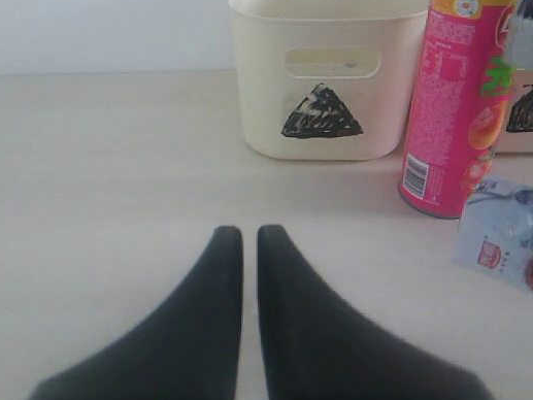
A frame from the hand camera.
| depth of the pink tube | 35.6 cm |
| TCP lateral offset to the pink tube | Right by 14.4 cm |
